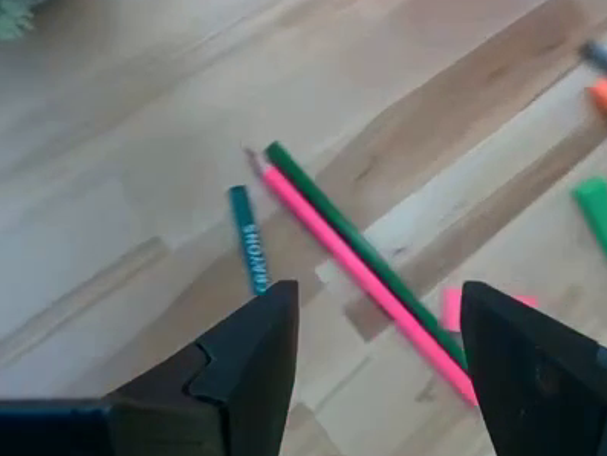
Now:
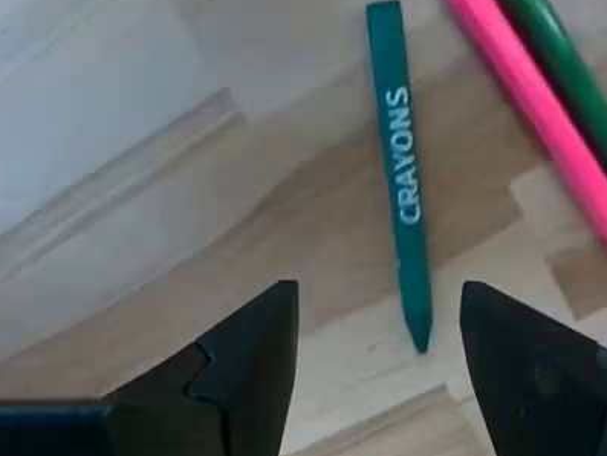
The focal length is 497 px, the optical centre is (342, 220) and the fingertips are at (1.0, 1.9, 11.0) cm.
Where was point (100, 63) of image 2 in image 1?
[82, 227]
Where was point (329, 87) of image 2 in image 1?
[212, 230]
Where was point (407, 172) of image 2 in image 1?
[259, 265]
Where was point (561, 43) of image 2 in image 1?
[325, 199]
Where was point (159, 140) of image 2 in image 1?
[117, 266]
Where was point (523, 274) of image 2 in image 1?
[332, 318]
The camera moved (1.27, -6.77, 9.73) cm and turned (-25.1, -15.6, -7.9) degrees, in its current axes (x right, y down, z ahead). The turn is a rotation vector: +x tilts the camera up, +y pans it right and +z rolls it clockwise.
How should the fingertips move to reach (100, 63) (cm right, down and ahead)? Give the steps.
In image 1: (82, 227)
Lens distortion: small
With the camera's turn undone = (82, 227) rotated by (25.1, 15.6, 7.9) degrees = (237, -22)
Shift in x = 237 - 100 = 137 px
Pixels from centre = 237 - 342 = -105 px
Depth = (focal length * move right - pixels from centre * move ahead) / shift = (497 * 1.27 - (-105) * 9.73) / 137 = (631.19 - (-1021.65)) / 137 = 1652.84 / 137 = 12.1 cm
Right of the camera = (x - centre x) * depth / focal length = (100 - 342) * 12.1 / 497 = -5.9 cm
Down from the camera = (y - centre y) * depth / focal length = (63 - 220) * 12.1 / 497 = -3.8 cm
From the fingertips = (right, down, depth) - fingertips = (-5.9, -3.8, 12.1) - (1.0, 1.9, 11.0) = (-6.9, -5.7, 1.1) cm
Would the fingertips close on that exact spot? no
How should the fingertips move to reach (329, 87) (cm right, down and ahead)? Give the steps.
In image 1: (212, 230)
Lens distortion: small
With the camera's turn undone = (212, 230) rotated by (25.1, 15.6, 7.9) degrees = (362, -8)
Shift in y = -8 - 87 = -95 px
Pixels from centre = -8 - 220 = -228 px
Depth = (focal length * move down - pixels from centre * move ahead) / shift = (497 * (-6.77) - (-228) * 9.73) / (-95) = (-3364.69 - (-2218.44)) / (-95) = -1146.25 / (-95) = 12.1 cm
Right of the camera = (x - centre x) * depth / focal length = (329 - 342) * 12.1 / 497 = -0.3 cm
Down from the camera = (y - centre y) * depth / focal length = (87 - 220) * 12.1 / 497 = -3.2 cm
From the fingertips = (right, down, depth) - fingertips = (-0.3, -3.2, 12.1) - (1.0, 1.9, 11.0) = (-1.3, -5.1, 1.1) cm
Would the fingertips close on that exact spot? no
